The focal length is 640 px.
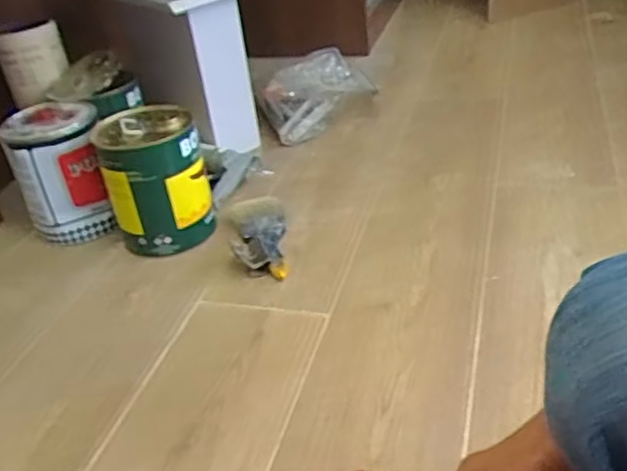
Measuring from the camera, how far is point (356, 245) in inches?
39.36

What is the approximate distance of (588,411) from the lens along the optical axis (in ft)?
0.779

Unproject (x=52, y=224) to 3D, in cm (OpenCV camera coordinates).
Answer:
(-46.0, -1.9, 113.0)

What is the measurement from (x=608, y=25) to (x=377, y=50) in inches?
27.78

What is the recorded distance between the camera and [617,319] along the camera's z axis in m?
0.235

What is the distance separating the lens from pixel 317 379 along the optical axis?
0.797 metres

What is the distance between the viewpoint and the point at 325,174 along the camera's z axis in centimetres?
128.5

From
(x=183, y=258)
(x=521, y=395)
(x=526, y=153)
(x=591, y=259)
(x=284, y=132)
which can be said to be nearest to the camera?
(x=521, y=395)

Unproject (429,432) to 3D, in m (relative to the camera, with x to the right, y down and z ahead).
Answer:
(0.128, 0.217, 0.706)

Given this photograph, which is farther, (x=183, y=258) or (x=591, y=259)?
(x=183, y=258)

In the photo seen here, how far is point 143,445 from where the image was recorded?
74.5 cm

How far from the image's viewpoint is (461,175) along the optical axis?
117.6cm

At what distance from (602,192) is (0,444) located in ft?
3.248

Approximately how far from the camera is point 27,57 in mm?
1266

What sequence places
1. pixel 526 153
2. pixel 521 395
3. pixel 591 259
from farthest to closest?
pixel 526 153 → pixel 591 259 → pixel 521 395

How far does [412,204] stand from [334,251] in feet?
0.639

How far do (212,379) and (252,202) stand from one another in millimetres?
414

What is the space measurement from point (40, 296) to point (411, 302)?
0.596m

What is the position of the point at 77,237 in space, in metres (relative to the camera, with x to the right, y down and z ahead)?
(-0.424, 0.003, 1.153)

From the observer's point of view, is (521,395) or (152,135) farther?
(152,135)

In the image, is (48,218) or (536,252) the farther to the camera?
(48,218)

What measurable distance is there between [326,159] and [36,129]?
1.856 feet

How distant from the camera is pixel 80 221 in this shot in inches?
44.75
